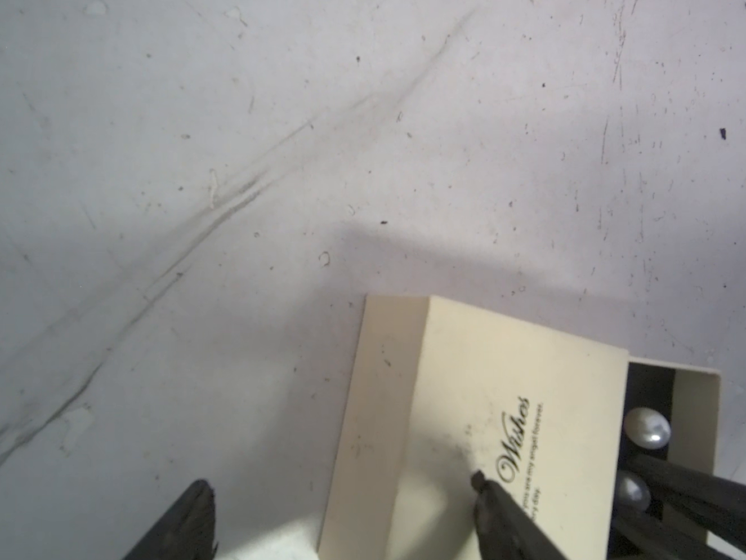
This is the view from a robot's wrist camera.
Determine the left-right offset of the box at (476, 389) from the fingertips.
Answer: 3.4 cm to the right.
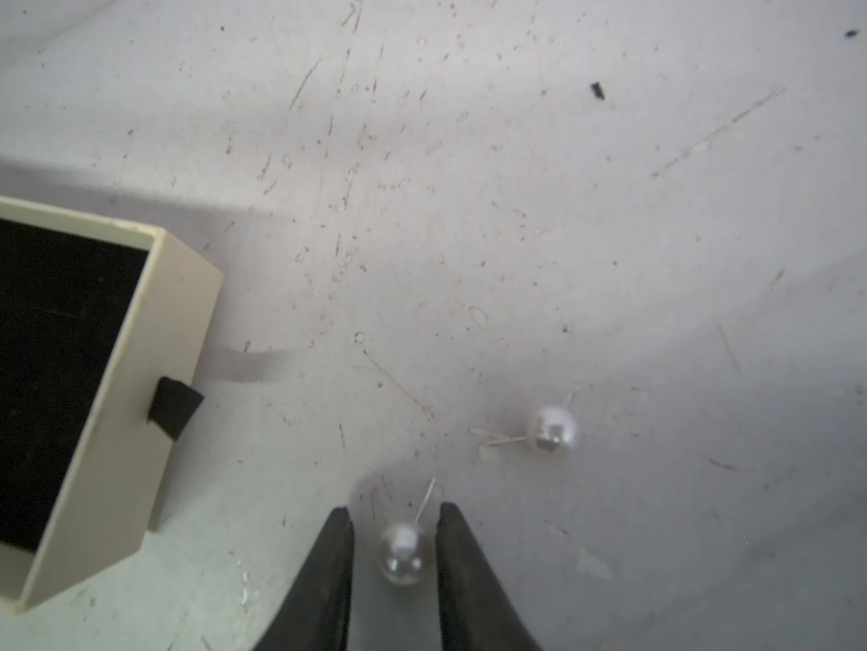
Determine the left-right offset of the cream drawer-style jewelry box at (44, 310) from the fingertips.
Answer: 9.3 cm to the left.
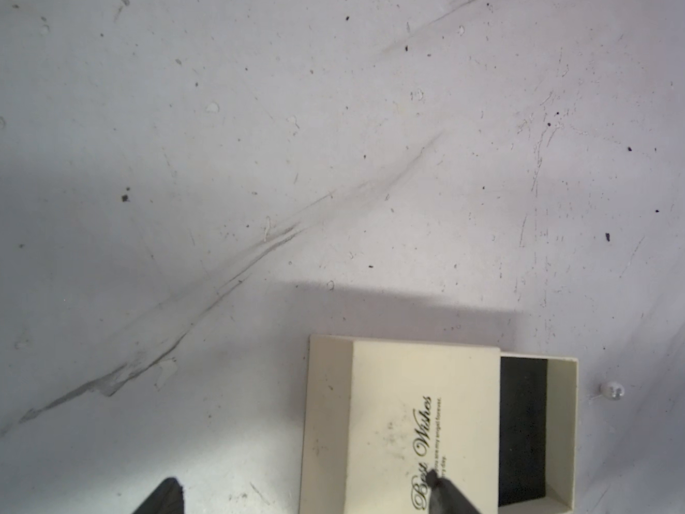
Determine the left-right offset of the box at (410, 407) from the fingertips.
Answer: 3.8 cm to the right.
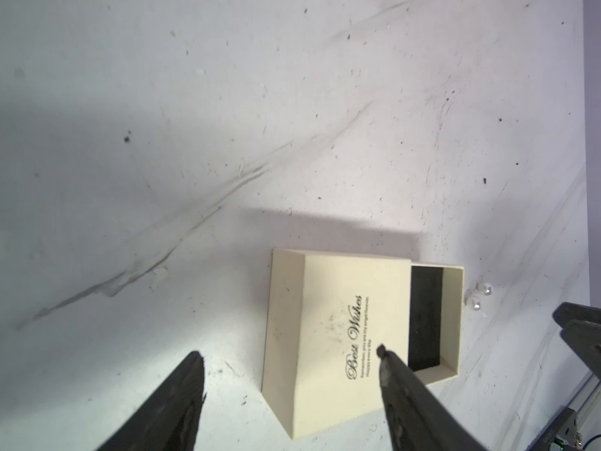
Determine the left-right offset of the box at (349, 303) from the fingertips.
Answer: 2.9 cm to the right.
